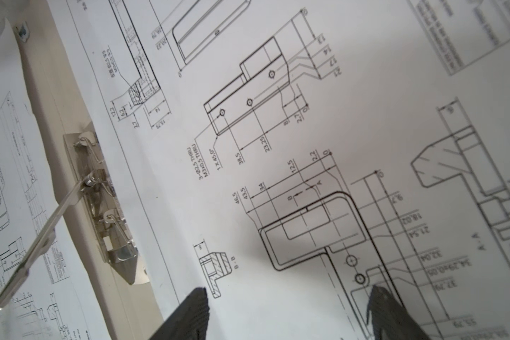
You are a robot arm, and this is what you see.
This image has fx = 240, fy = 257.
1. Would lifting the folder at [55, 83] straight up in the picture leave it on the right side of the image?
No
2. Which edge of the folder at [55, 83], left or right as the camera sees it, should a person grab to hold it at the end farthest from the gripper?
Left
